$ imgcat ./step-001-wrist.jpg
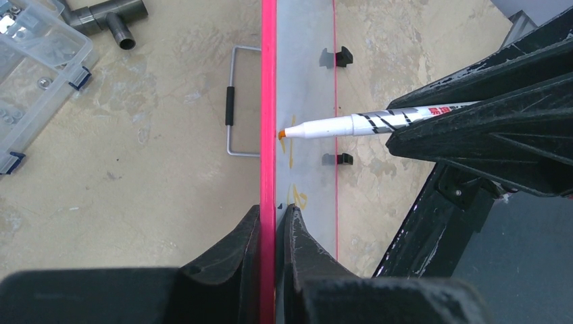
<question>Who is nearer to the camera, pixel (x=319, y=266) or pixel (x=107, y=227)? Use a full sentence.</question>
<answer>Of pixel (x=319, y=266) and pixel (x=107, y=227), the lower depth value goes to pixel (x=319, y=266).</answer>
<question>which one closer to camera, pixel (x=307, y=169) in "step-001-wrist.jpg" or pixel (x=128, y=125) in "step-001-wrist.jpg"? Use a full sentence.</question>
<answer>Between pixel (x=128, y=125) in "step-001-wrist.jpg" and pixel (x=307, y=169) in "step-001-wrist.jpg", the nearer to the camera turns out to be pixel (x=307, y=169) in "step-001-wrist.jpg".</answer>
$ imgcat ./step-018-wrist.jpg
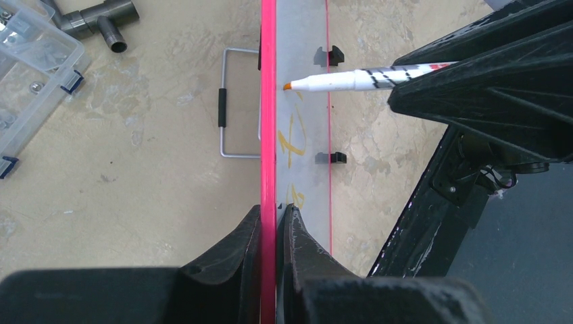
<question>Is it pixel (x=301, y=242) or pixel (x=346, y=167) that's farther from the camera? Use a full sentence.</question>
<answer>In terms of distance to the camera, between pixel (x=301, y=242) and pixel (x=346, y=167) the larger belongs to pixel (x=346, y=167).</answer>
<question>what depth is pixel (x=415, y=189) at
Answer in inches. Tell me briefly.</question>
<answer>Pixel (x=415, y=189) appears at a camera distance of 18.2 in.</answer>
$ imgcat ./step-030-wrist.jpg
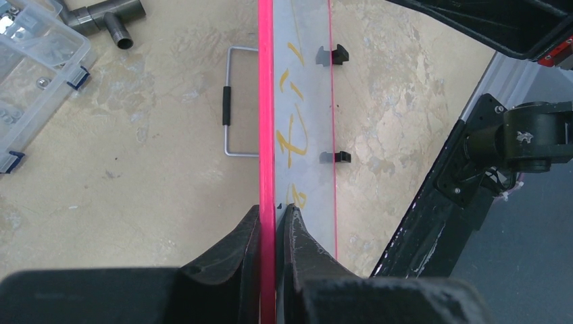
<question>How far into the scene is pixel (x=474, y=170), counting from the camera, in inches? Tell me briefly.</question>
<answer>The distance from the camera to pixel (x=474, y=170) is 17.9 in.</answer>
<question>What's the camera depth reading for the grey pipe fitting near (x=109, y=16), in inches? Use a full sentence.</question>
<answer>The distance between the lens and the grey pipe fitting near (x=109, y=16) is 13.5 in.</answer>
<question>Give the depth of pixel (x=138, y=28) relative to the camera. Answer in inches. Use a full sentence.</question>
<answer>The estimated depth of pixel (x=138, y=28) from the camera is 14.6 in.</answer>
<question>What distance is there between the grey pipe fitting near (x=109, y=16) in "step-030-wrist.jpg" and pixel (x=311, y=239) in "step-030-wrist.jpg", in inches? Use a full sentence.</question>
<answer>distance from the grey pipe fitting near (x=109, y=16) in "step-030-wrist.jpg" to pixel (x=311, y=239) in "step-030-wrist.jpg" is roughly 15.2 in</answer>
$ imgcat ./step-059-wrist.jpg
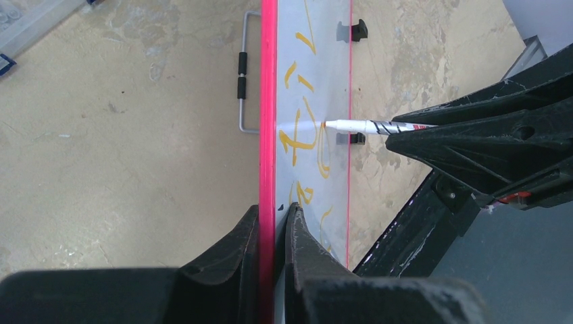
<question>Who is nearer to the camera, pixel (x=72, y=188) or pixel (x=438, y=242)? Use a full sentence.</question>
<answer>Of the two, pixel (x=72, y=188) and pixel (x=438, y=242), the one nearest the camera is pixel (x=72, y=188).</answer>
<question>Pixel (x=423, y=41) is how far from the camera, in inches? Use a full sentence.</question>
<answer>From where the picture was taken, pixel (x=423, y=41) is about 18.5 in away.</answer>
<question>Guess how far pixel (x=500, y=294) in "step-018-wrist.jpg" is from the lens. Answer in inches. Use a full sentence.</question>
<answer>Relative to the camera, pixel (x=500, y=294) in "step-018-wrist.jpg" sits at a depth of 18.8 in.</answer>
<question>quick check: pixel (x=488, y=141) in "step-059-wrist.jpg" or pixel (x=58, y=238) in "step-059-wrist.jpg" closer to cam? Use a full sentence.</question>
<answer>Of pixel (x=488, y=141) in "step-059-wrist.jpg" and pixel (x=58, y=238) in "step-059-wrist.jpg", nearest the camera position is pixel (x=488, y=141) in "step-059-wrist.jpg".</answer>
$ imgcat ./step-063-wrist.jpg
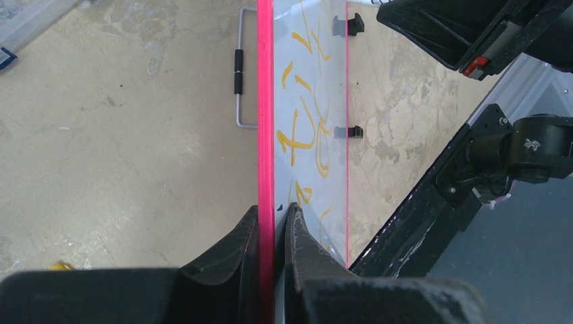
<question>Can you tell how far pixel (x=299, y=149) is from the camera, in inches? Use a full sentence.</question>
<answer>From the viewpoint of this photo, pixel (x=299, y=149) is 6.3 in away.</answer>
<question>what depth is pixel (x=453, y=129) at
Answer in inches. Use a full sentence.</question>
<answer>From where the picture was taken, pixel (x=453, y=129) is about 19.4 in away.</answer>
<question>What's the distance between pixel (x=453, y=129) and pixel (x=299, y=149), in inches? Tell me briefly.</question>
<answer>The distance from pixel (x=453, y=129) to pixel (x=299, y=149) is 17.0 in.</answer>
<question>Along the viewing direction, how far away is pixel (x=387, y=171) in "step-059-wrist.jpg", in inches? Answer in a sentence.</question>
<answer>The camera's distance to pixel (x=387, y=171) in "step-059-wrist.jpg" comes out to 17.5 in.</answer>
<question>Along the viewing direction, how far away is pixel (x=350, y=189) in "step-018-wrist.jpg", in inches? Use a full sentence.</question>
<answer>Relative to the camera, pixel (x=350, y=189) in "step-018-wrist.jpg" sits at a depth of 17.0 in.</answer>
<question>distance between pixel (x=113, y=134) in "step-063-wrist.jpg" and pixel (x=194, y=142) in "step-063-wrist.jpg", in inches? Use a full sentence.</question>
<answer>In the real scene, pixel (x=113, y=134) in "step-063-wrist.jpg" and pixel (x=194, y=142) in "step-063-wrist.jpg" are separated by 3.4 in, point to point.</answer>
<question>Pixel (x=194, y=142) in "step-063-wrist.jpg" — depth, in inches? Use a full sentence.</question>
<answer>The image puts pixel (x=194, y=142) in "step-063-wrist.jpg" at a depth of 13.6 in.</answer>
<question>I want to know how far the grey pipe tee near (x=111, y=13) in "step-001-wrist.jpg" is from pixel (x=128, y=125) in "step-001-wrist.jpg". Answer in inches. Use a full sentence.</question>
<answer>Taking depth into account, the grey pipe tee near (x=111, y=13) in "step-001-wrist.jpg" and pixel (x=128, y=125) in "step-001-wrist.jpg" are 5.2 in apart.</answer>
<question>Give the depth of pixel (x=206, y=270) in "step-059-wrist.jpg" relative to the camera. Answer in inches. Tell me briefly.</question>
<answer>The scene depth at pixel (x=206, y=270) in "step-059-wrist.jpg" is 2.8 in.</answer>
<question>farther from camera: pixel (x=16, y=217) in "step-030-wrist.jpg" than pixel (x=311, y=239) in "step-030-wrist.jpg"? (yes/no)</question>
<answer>Yes</answer>
